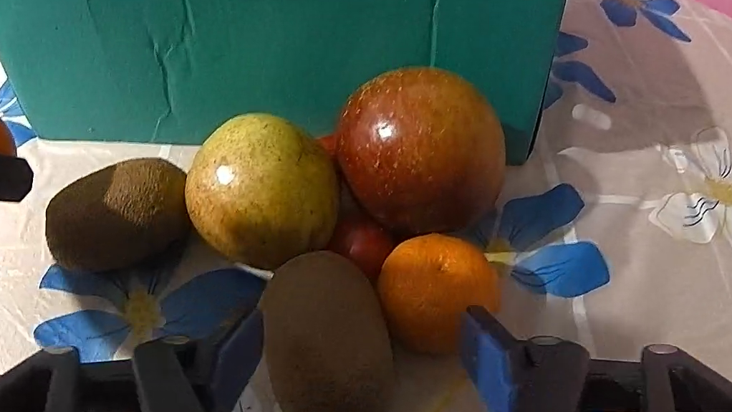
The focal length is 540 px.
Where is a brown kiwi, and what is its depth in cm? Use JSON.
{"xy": [330, 342], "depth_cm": 16.2}
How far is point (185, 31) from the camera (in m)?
0.218
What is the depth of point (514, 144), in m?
0.251
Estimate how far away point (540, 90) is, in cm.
22.7
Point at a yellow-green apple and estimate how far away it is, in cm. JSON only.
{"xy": [261, 200], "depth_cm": 18.7}
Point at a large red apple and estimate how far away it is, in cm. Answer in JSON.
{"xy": [418, 148], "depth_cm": 18.5}
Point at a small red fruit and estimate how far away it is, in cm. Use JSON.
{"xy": [361, 242], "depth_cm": 20.5}
